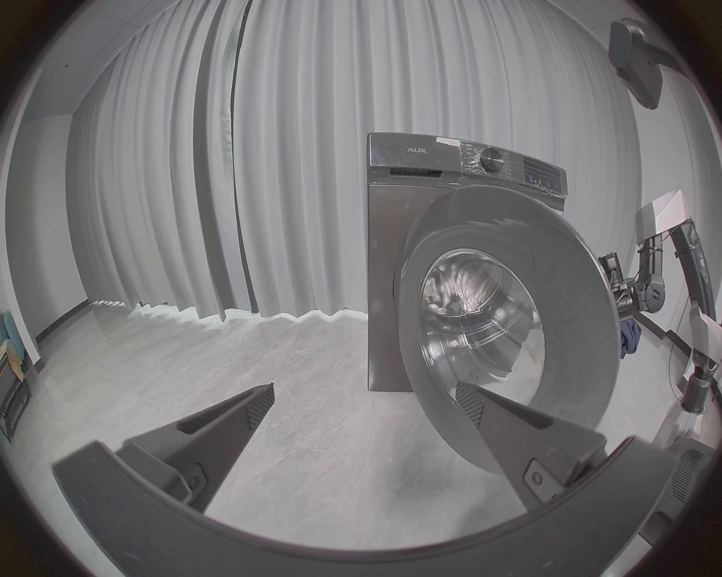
Query: What is the direct line distance between pixel [367, 465] and pixel [324, 266] (cm)?
Result: 92.6 cm
Query: Depth reading at pixel [362, 356] (cm)?
Result: 91.3 cm
Query: Judge whether pixel [408, 157] lies more than 50 cm away from the camera.
Result: No
Query: Can you tell how far pixel [256, 455] is from the camera (cm)?
Result: 45.7 cm
Query: Which is closer: pixel [200, 393], pixel [324, 266]?
Result: Pixel [200, 393]
Query: What margin of depth does pixel [215, 327] have over pixel [367, 465] (cm)?
Result: 64.1 cm
